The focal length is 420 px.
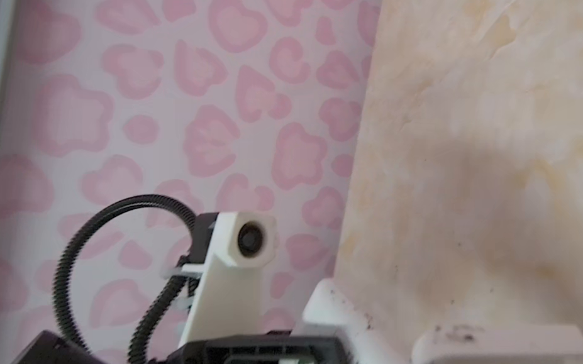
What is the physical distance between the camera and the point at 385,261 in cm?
43.0

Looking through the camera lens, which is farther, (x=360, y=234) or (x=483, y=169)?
(x=360, y=234)

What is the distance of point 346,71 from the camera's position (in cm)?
62.5

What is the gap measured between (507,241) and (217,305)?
0.605 feet

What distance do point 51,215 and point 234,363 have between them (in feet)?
1.404

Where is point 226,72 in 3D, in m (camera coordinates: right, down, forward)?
(-0.077, -0.136, 0.598)

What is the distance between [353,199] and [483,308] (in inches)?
10.95

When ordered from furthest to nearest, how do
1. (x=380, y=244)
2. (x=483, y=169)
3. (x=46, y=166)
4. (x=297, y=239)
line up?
(x=297, y=239) > (x=46, y=166) > (x=380, y=244) > (x=483, y=169)

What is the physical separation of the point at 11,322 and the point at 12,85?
251 mm

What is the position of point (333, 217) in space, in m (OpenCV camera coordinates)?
(0.069, 0.050, 0.653)

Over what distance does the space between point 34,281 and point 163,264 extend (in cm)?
12.8

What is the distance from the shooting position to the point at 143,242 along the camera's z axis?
613 mm

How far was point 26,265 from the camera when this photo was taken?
1.943 ft

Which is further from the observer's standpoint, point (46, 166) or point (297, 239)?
point (297, 239)

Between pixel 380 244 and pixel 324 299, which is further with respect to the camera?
pixel 380 244

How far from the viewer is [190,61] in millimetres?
589

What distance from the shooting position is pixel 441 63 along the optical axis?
369mm

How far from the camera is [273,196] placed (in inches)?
24.91

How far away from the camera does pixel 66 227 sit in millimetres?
594

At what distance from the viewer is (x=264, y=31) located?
1.960 ft

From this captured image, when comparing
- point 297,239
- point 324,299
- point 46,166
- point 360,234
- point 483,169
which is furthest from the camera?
point 297,239

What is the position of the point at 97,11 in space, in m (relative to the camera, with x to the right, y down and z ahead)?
(-0.213, -0.188, 0.564)

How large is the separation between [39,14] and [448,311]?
0.531 metres
